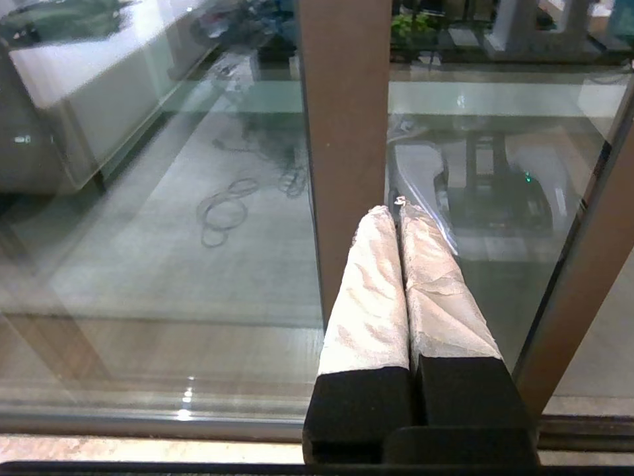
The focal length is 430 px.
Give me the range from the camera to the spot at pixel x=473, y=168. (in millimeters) 559 mm
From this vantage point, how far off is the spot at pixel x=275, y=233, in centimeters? 63.8 cm
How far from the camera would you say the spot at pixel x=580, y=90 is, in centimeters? 46.6 cm
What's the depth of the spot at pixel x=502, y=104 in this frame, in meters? 0.491 m
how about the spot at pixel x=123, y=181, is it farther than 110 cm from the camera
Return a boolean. false
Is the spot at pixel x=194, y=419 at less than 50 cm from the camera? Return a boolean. false
